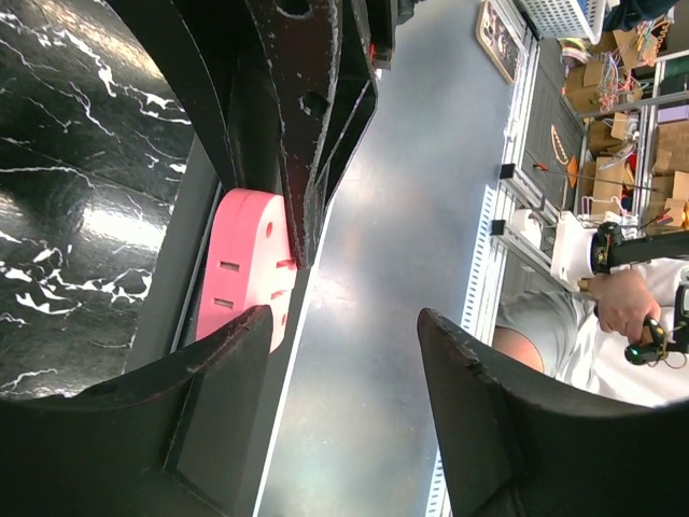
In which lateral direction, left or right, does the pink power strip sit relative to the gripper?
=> left
